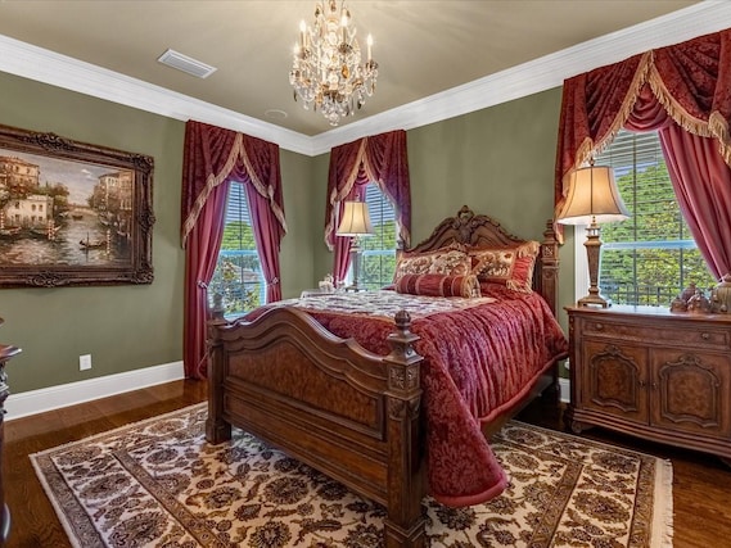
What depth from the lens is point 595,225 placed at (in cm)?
266

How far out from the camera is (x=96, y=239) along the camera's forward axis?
342 centimetres

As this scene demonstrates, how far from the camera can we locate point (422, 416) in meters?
1.62

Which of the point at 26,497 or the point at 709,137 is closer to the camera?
the point at 26,497

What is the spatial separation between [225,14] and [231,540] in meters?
3.04

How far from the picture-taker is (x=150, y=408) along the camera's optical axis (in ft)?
10.4

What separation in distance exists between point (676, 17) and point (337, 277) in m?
3.72

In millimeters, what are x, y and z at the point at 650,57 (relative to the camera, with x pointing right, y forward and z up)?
(1980, 2705, 1508)

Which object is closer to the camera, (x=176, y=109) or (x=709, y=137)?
(x=709, y=137)

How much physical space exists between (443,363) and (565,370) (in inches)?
81.6

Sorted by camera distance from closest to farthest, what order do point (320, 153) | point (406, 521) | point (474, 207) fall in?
point (406, 521) → point (474, 207) → point (320, 153)

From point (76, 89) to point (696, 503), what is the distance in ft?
16.5

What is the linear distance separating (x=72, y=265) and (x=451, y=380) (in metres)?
3.30

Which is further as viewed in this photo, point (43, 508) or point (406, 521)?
point (43, 508)

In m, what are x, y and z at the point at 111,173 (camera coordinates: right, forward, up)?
(-2.27, 3.49, 0.89)

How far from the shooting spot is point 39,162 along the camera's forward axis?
310cm

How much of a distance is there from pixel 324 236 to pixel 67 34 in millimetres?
3053

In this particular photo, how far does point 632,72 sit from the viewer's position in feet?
9.16

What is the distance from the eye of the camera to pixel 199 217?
13.4ft

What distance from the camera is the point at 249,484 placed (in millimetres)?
2052

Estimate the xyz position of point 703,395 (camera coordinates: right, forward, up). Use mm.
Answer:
(1889, 2176, -682)

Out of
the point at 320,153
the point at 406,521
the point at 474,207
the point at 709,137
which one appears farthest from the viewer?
the point at 320,153

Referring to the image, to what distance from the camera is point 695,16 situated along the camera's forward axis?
8.40ft
